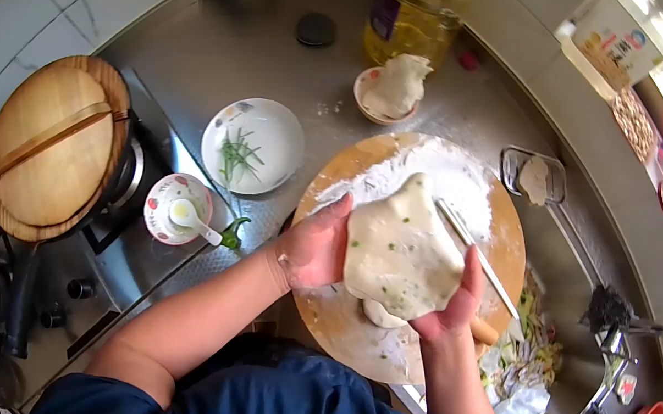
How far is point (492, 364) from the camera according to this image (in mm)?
711

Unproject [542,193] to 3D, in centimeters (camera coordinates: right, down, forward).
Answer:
(42.8, -3.3, 59.0)

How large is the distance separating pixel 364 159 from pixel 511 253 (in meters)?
0.296

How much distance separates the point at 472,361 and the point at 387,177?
299mm

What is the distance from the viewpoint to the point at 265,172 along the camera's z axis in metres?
0.562

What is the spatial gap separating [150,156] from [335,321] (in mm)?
443

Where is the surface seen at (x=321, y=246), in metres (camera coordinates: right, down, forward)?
(-0.010, 0.043, 0.364)

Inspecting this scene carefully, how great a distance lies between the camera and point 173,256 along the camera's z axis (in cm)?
54.2

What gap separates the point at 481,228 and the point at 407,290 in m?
0.242

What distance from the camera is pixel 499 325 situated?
1.610 ft

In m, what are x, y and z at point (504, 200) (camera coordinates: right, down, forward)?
(0.299, -0.015, 0.533)

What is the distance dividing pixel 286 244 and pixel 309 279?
50 millimetres

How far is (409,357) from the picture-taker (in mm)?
467

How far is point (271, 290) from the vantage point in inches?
14.43

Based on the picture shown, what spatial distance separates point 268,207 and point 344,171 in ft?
0.499

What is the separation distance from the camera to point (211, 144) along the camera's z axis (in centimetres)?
54.9

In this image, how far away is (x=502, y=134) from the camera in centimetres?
62.2

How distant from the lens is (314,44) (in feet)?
2.100
